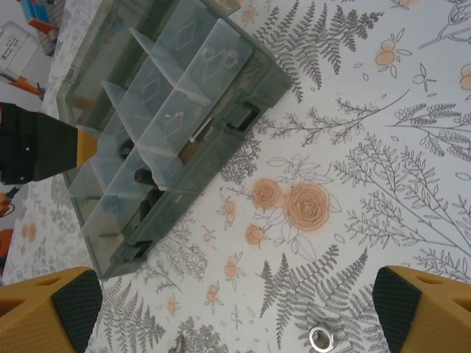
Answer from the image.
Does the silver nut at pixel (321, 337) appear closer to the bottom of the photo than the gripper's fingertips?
Yes.
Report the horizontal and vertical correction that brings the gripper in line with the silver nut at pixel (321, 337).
Right 0.064 m / down 0.136 m.
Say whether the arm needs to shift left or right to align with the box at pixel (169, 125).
Left.
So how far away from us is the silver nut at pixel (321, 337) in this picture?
0.220 m.
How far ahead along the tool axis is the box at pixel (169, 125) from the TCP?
0.223 m.
